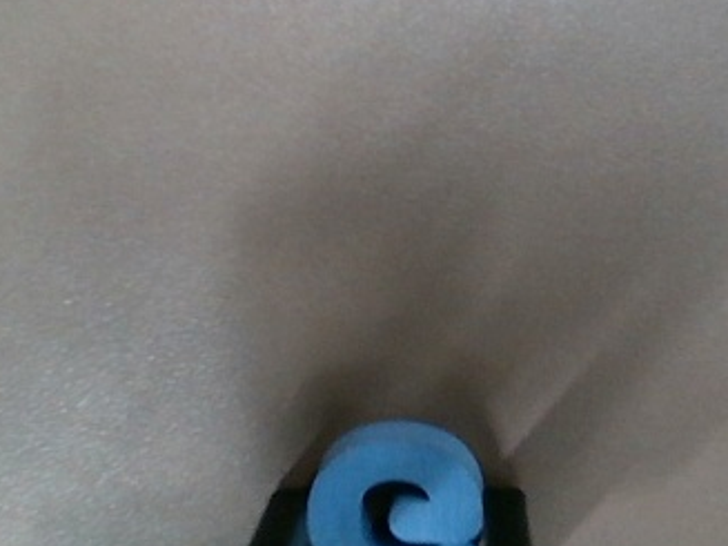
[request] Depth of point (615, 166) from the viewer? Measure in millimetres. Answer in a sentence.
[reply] From where the picture was taken, point (615, 166) is about 140 mm away.
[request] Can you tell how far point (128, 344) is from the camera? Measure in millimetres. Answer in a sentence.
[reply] From the lens, point (128, 344) is about 156 mm away.
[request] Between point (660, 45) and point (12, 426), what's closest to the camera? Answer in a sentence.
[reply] Depth-wise, of point (660, 45) and point (12, 426), the nearer is point (660, 45).
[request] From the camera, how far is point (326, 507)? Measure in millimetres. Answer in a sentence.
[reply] The image puts point (326, 507) at a depth of 153 mm.
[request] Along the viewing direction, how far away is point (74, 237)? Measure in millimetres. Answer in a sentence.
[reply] Relative to the camera, point (74, 237) sits at a depth of 152 mm.
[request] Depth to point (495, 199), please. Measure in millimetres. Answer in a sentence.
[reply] The camera sees point (495, 199) at a depth of 143 mm.
